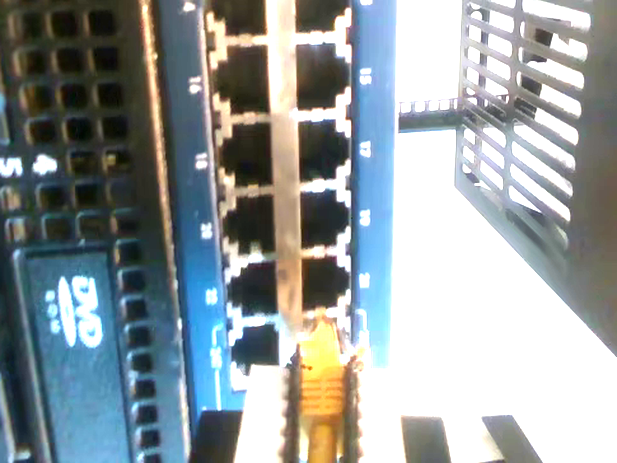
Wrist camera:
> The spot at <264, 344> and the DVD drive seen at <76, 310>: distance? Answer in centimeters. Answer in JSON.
{"estimate_cm": 4.0}
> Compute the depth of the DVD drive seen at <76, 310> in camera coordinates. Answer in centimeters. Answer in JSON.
{"estimate_cm": 14.3}
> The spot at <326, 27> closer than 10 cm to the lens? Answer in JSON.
{"estimate": false}
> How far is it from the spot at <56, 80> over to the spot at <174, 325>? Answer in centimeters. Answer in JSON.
{"estimate_cm": 5.1}
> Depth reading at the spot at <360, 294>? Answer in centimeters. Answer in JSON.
{"estimate_cm": 16.3}
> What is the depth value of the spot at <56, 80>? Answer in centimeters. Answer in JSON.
{"estimate_cm": 12.7}
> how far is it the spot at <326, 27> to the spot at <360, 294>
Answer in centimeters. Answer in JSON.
{"estimate_cm": 5.6}
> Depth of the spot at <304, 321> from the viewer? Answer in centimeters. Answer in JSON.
{"estimate_cm": 16.4}
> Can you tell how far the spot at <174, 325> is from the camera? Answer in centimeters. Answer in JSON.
{"estimate_cm": 15.1}
